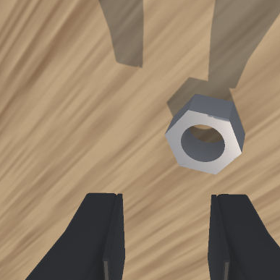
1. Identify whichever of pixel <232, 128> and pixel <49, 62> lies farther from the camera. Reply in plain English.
Of the two, pixel <232, 128> and pixel <49, 62>, the farther is pixel <49, 62>.
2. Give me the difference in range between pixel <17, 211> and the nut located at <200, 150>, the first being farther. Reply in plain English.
The depth offset of pixel <17, 211> relative to the nut located at <200, 150> is 69 millimeters.
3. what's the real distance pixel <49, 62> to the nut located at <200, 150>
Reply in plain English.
A straight line from pixel <49, 62> to the nut located at <200, 150> would be 71 millimeters long.
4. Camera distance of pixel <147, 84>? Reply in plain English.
In this image, the depth of pixel <147, 84> is roughly 158 millimeters.
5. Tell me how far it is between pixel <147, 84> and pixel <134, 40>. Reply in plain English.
The distance separating pixel <147, 84> and pixel <134, 40> is roughly 18 millimeters.
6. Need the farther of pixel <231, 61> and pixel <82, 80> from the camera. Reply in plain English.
Out of pixel <231, 61> and pixel <82, 80>, the one further from the camera is pixel <82, 80>.
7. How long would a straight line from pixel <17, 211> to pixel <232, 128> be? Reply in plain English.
Straight-line distance, pixel <17, 211> to pixel <232, 128>: 141 millimeters.
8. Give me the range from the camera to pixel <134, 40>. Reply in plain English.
Looking through the camera, pixel <134, 40> is about 150 millimeters away.
